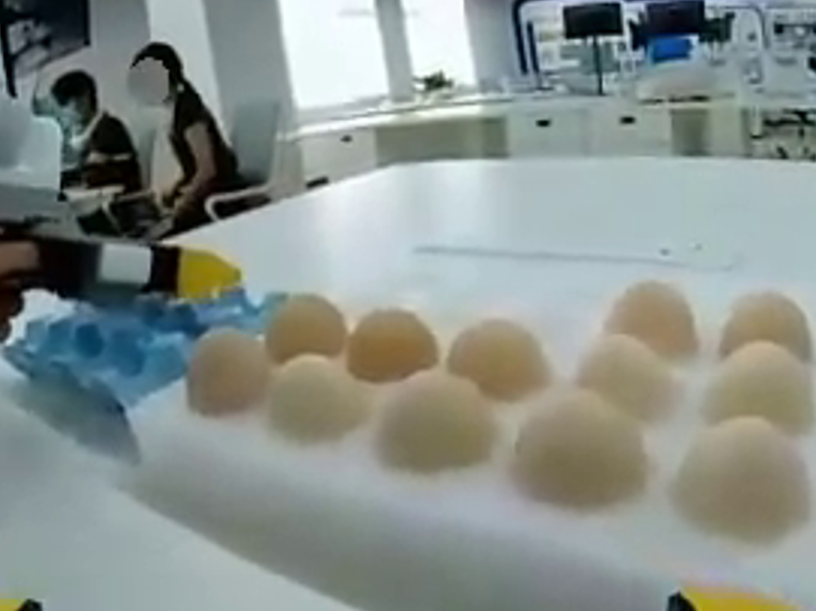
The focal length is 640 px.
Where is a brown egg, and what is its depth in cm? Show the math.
Position in the image: (392, 344)
Endpoints: (347, 344), (435, 344)
Size in pixels = 435 − 347 = 88 px
True size ≈ 4.0 cm
Distance from the camera = focal length × true size / size in pixels = 640 × 4.0 / 88 = 29.1 cm
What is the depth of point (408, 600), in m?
0.19
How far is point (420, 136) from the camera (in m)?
3.60
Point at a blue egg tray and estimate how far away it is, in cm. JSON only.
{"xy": [91, 362], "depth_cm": 36.7}
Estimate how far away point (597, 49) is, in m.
5.25
